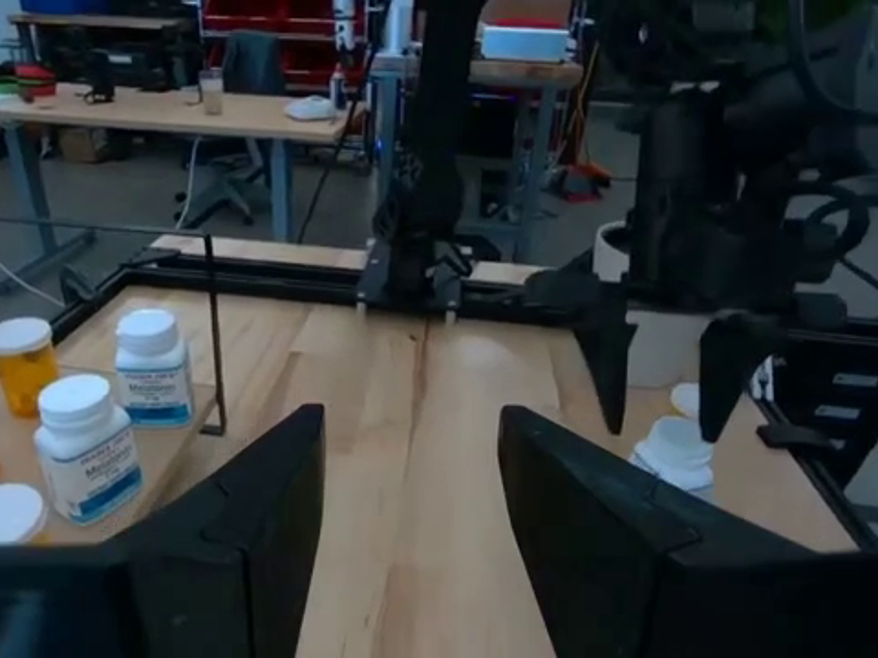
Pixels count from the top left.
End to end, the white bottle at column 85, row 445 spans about 3.5 inches.
